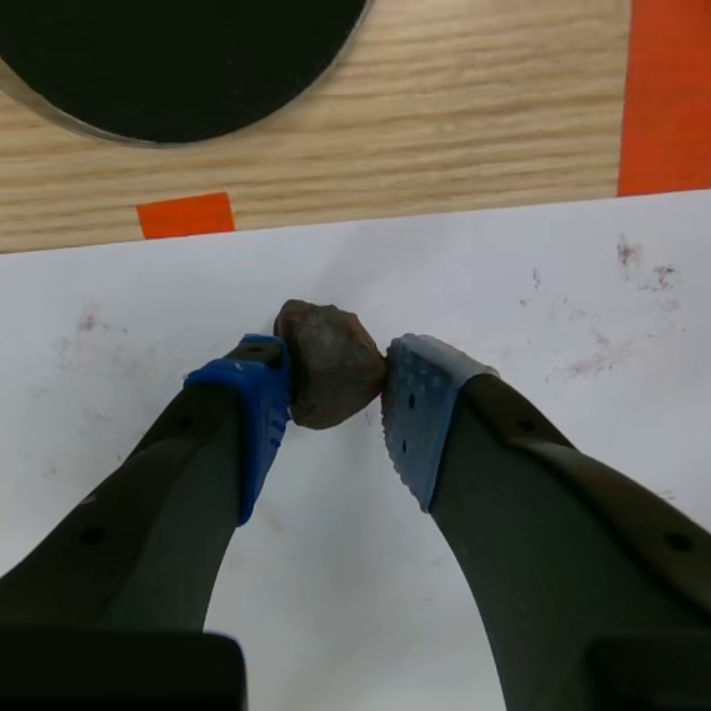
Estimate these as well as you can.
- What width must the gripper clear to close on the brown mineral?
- About 0.021 m.
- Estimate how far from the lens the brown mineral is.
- About 0.131 m.
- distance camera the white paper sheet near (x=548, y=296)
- About 0.130 m.
